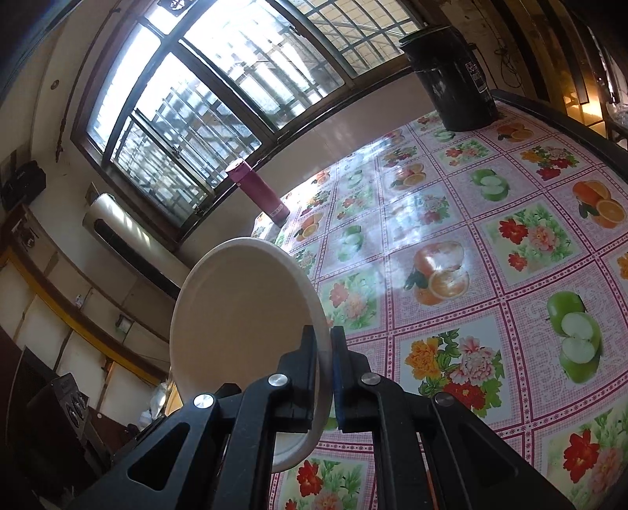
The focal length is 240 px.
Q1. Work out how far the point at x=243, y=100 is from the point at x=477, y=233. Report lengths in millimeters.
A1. ~1528 mm

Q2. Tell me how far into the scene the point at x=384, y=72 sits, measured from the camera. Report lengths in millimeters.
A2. ~951 mm

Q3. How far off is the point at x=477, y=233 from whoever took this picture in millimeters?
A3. ~240 mm

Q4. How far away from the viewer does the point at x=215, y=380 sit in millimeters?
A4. ~168 mm

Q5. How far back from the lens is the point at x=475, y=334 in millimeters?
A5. ~179 mm

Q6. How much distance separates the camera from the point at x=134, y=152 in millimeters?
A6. ~1382 mm

